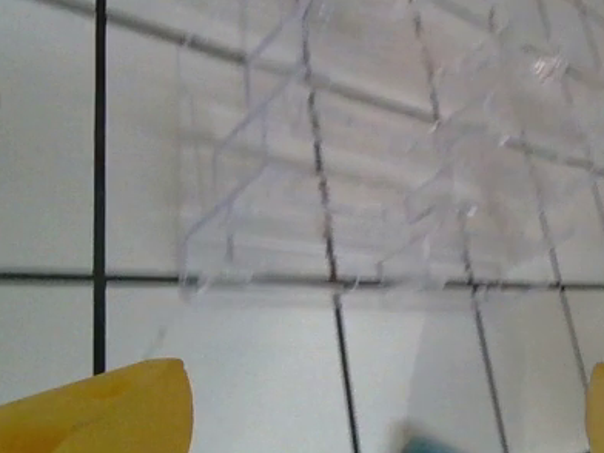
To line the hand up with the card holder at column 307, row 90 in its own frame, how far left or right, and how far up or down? 3.6 cm left, then 2.3 cm down.
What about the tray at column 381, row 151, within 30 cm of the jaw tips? Yep.
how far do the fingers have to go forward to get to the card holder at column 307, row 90 21.0 cm.
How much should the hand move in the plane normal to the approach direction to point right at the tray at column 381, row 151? 0.1 cm left, then 6.0 cm down.
